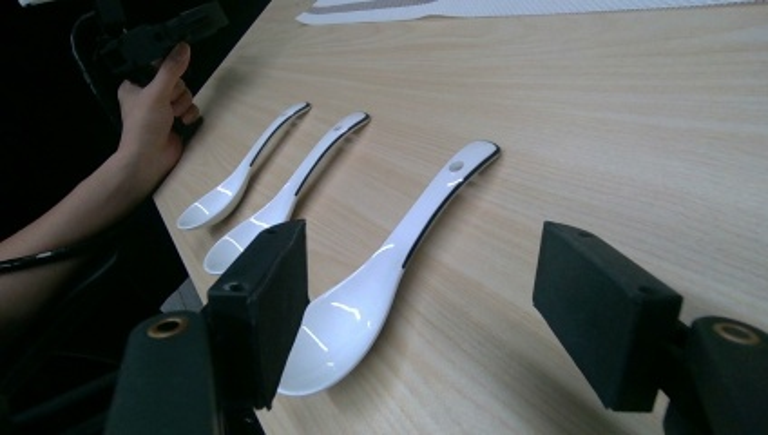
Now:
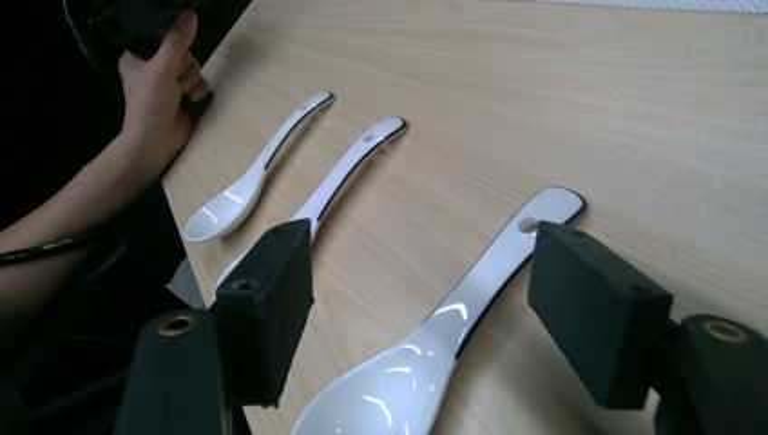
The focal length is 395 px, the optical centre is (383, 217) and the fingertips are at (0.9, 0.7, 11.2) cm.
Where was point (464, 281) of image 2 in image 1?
[406, 217]
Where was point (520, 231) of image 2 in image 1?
[450, 171]
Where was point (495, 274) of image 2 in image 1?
[430, 205]
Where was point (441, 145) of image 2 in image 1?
[395, 128]
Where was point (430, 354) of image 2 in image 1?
[382, 269]
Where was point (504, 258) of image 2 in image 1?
[437, 193]
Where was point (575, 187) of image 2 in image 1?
[491, 139]
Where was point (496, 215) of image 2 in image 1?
[435, 169]
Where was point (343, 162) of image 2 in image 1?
[315, 150]
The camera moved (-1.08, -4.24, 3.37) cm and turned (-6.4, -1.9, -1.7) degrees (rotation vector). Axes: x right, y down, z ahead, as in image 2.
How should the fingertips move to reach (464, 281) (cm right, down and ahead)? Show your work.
In image 1: (406, 217)
Lens distortion: small
With the camera's turn undone = (406, 217) rotated by (6.4, 1.9, 1.7) degrees = (420, 174)
Disparity in y = 174 - 281 = -107 px
Pixels from centre = 174 - 217 = -43 px
Depth = (focal length * move down - pixels from centre * move ahead) / disparity = (395 * (-4.24) - (-43) * 3.37) / (-107) = (-1674.8 - (-144.91)) / (-107) = -1529.89 / (-107) = 14.3 cm
Right of the camera = (x - centre x) * depth / focal length = (464 - 383) * 14.3 / 395 = 2.9 cm
Down from the camera = (y - centre y) * depth / focal length = (281 - 217) * 14.3 / 395 = 2.3 cm
Offset = (right, down, depth) - fingertips = (2.9, 2.3, 14.3) - (0.9, 0.7, 11.2) = (2.0, 1.6, 3.1) cm
Between the fingers? no
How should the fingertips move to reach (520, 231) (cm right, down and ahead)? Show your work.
In image 1: (450, 171)
Lens distortion: small
With the camera's turn undone = (450, 171) rotated by (6.4, 1.9, 1.7) degrees = (467, 127)
Disparity in y = 127 - 231 = -104 px
Pixels from centre = 127 - 217 = -90 px
Depth = (focal length * move down - pixels from centre * move ahead) / disparity = (395 * (-4.24) - (-90) * 3.37) / (-104) = (-1674.8 - (-303.3)) / (-104) = -1371.5 / (-104) = 13.2 cm
Right of the camera = (x - centre x) * depth / focal length = (520 - 383) * 13.2 / 395 = 4.6 cm
Down from the camera = (y - centre y) * depth / focal length = (231 - 217) * 13.2 / 395 = 0.5 cm
Offset = (right, down, depth) - fingertips = (4.6, 0.5, 13.2) - (0.9, 0.7, 11.2) = (3.7, -0.2, 2.0) cm
Between the fingers? no
